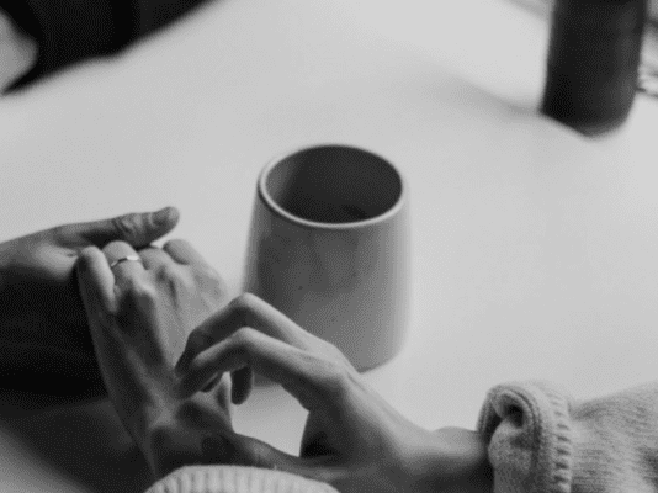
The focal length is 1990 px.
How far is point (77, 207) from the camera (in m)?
1.159
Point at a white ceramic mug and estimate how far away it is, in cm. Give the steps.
Position in the image: (335, 248)
Edges: (306, 147), (370, 366)
Size in pixels = √((370 - 306)² + (366 - 147)²) = 228 px
Real size ≈ 11.7 cm
Depth = focal length · real size / size in pixels = 1990 · 11.7 / 228 = 102.1 cm
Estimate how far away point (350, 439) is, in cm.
94.3
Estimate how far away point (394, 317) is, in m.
1.033
